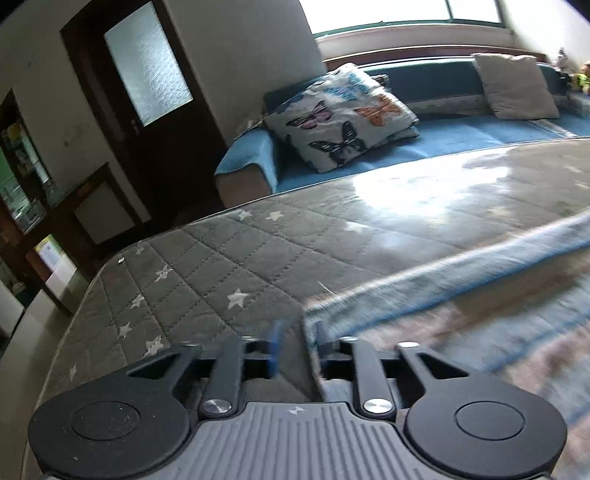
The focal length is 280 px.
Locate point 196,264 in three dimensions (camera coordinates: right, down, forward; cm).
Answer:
(-11.9, 2.9, 32.0)

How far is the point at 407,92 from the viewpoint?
1371mm

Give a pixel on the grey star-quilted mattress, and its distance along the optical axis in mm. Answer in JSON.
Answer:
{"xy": [240, 259], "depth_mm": 298}

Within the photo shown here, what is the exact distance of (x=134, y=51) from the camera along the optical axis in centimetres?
155.5

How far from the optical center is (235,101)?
1.574 m

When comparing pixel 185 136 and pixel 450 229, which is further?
pixel 185 136

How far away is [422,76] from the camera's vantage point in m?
1.307

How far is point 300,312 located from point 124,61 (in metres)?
2.472

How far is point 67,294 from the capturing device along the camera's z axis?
202.9 centimetres

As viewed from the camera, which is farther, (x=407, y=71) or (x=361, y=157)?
(x=407, y=71)

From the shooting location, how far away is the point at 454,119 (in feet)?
4.351

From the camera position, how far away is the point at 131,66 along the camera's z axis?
1.621m

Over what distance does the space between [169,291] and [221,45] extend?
5.532 ft

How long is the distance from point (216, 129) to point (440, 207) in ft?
5.714

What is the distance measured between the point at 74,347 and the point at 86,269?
2.613 meters

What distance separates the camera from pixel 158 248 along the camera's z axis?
1.295 ft

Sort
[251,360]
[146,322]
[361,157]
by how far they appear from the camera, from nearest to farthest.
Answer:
[251,360] < [146,322] < [361,157]

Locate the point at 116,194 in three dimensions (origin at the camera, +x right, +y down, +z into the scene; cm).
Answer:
(-145.7, -40.0, 190.3)
